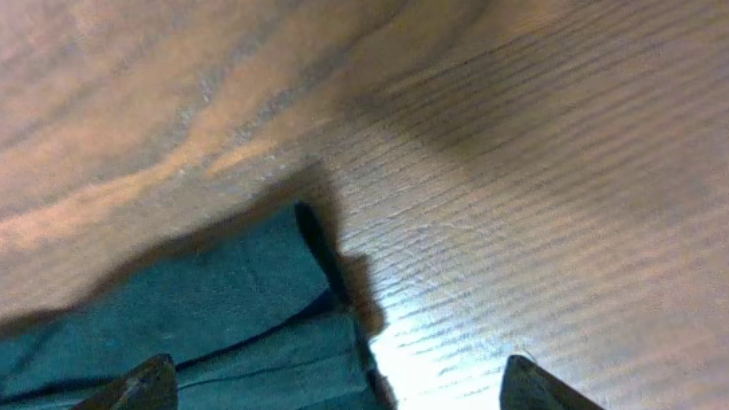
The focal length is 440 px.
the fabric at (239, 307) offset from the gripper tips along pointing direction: 3.0 inches
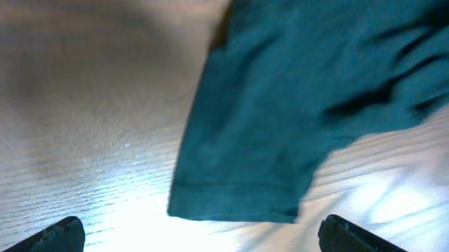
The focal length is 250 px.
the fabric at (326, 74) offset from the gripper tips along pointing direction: 7.1 inches
